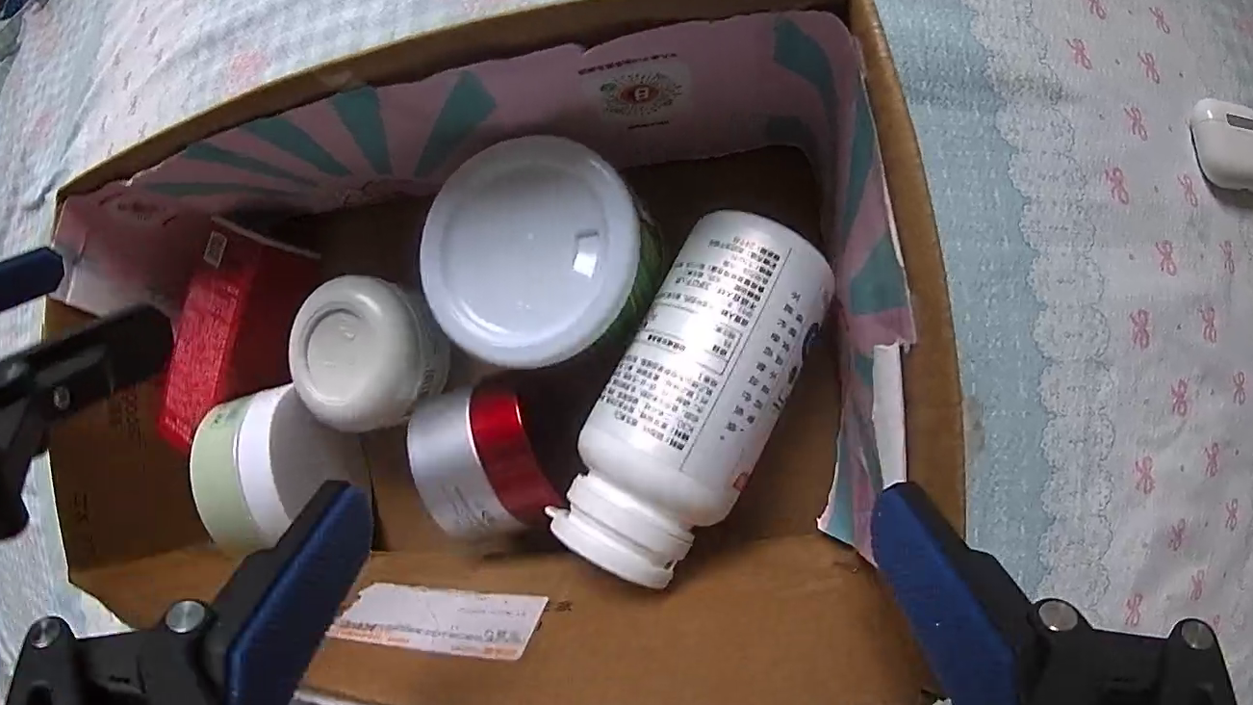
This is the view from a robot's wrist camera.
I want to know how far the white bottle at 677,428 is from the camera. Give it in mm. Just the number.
156
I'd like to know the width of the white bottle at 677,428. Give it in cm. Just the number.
4.7
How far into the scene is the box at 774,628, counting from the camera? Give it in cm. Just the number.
13.2
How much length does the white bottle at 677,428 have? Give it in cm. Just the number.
10.6
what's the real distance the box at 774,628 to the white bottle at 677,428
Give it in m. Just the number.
0.060
